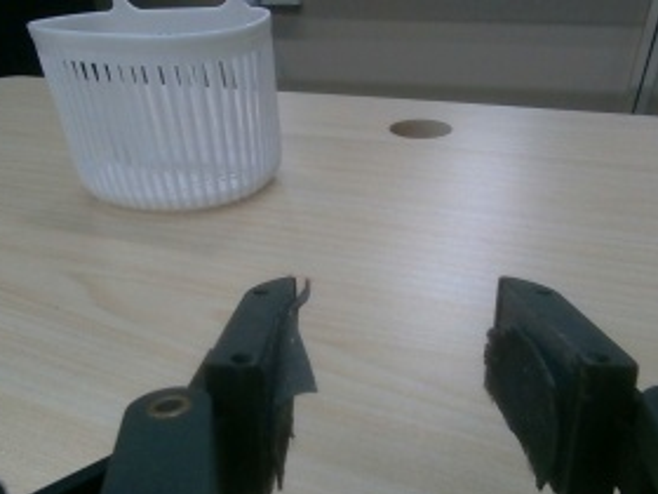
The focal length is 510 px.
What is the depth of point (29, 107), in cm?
48.3
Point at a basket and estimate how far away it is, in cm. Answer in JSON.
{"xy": [158, 74], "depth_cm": 24.6}
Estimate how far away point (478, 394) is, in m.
0.175
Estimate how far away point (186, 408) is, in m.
0.068
